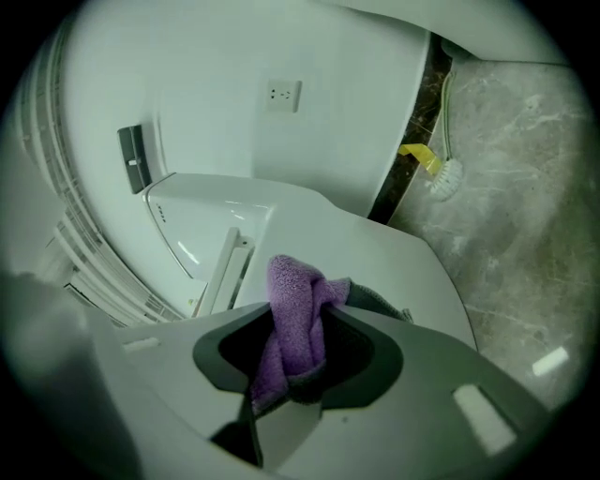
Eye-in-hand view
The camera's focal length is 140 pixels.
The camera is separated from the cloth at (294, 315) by 80 millimetres.
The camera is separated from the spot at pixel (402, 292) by 176 millimetres.
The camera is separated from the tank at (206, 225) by 264 millimetres.
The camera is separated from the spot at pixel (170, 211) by 246 millimetres.
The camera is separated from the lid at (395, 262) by 215 millimetres.
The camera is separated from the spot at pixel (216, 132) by 356 millimetres.
